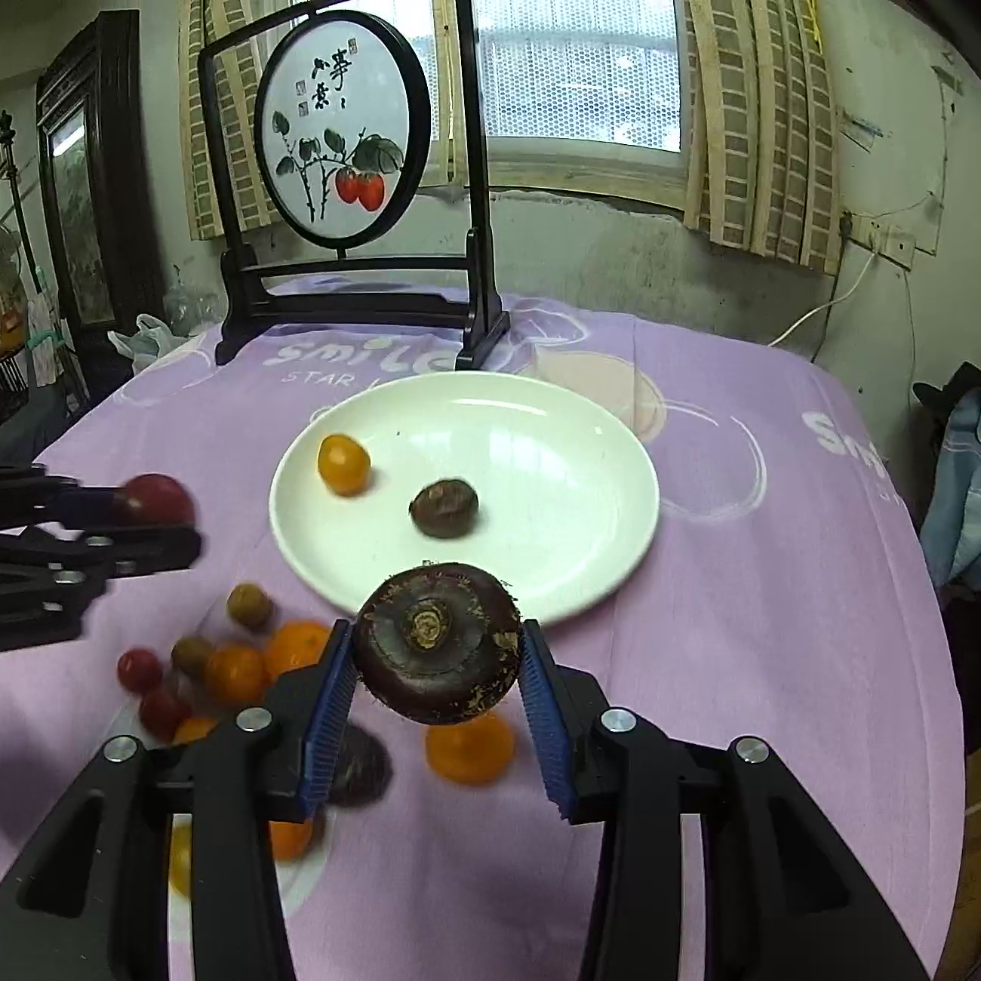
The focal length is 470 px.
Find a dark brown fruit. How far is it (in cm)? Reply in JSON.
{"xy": [437, 635], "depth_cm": 10.9}
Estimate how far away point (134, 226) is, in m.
1.117
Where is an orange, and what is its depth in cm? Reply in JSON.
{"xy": [475, 751], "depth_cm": 17.6}
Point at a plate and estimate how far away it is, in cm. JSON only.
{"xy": [563, 478], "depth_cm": 32.8}
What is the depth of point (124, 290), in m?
1.195
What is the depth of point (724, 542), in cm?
26.8
